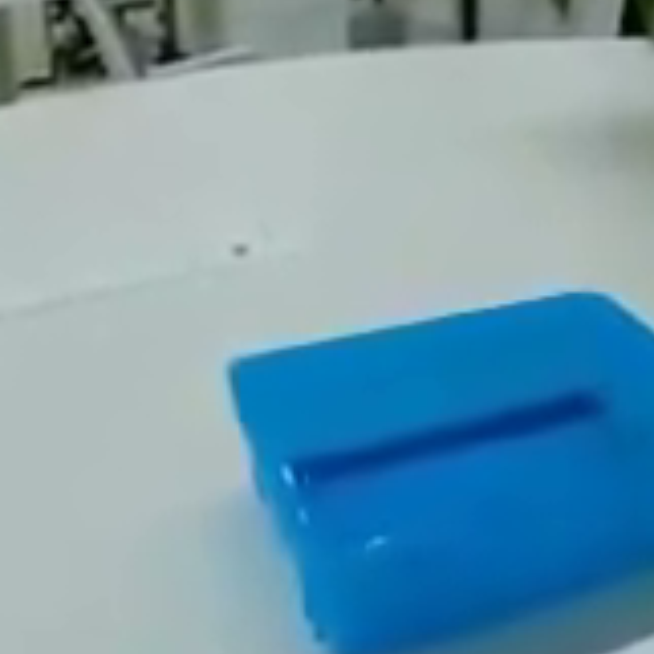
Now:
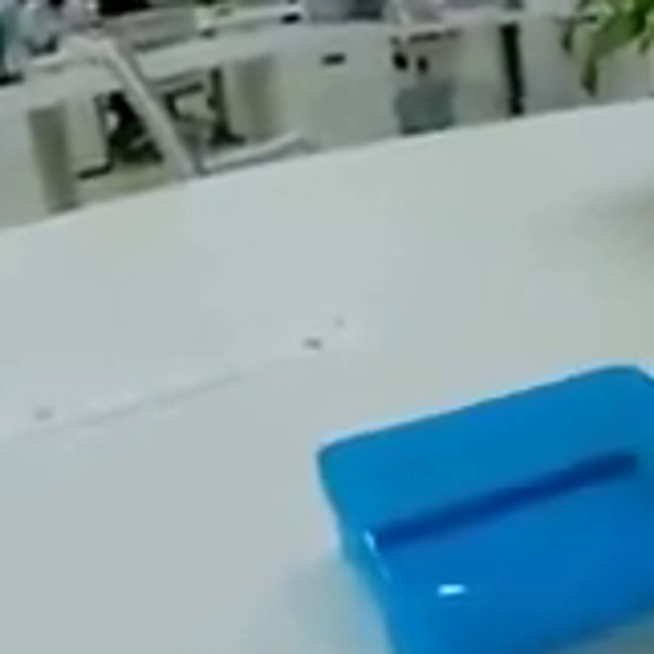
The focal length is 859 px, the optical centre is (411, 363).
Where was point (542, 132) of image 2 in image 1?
[500, 57]
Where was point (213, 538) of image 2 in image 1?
[111, 459]
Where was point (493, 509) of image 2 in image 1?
[431, 445]
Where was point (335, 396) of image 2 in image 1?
[258, 308]
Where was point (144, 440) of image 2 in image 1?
[46, 347]
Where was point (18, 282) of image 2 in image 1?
out of view
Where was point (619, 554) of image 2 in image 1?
[581, 506]
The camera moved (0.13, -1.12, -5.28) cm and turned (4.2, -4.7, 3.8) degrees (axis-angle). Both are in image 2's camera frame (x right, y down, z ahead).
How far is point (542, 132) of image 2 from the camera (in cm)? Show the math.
In image 1: (500, 57)
Lens distortion: too large to triangulate
Depth by eye: about 109.1 cm
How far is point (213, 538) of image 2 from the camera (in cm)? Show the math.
In image 1: (111, 459)
Lens distortion: too large to triangulate
Depth by eye: about 42.0 cm
